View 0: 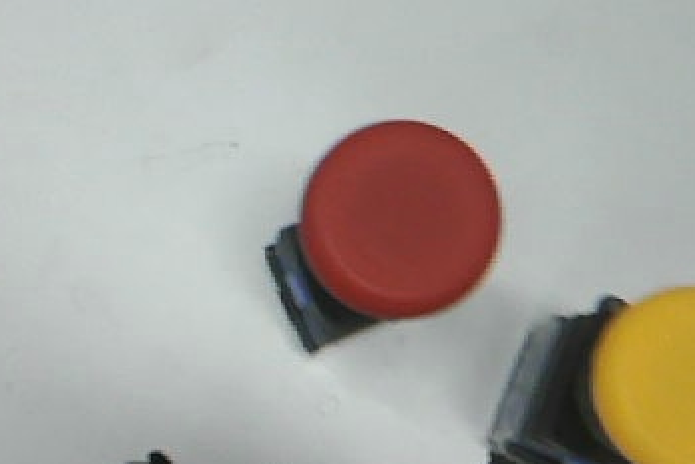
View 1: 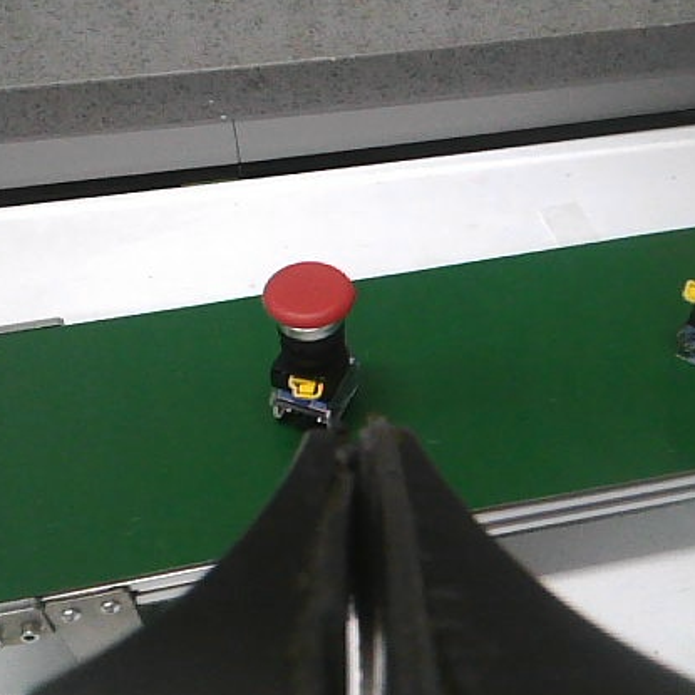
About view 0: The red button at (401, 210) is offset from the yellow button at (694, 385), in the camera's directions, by 5.4 cm to the left, 3.2 cm up and 0.2 cm back.
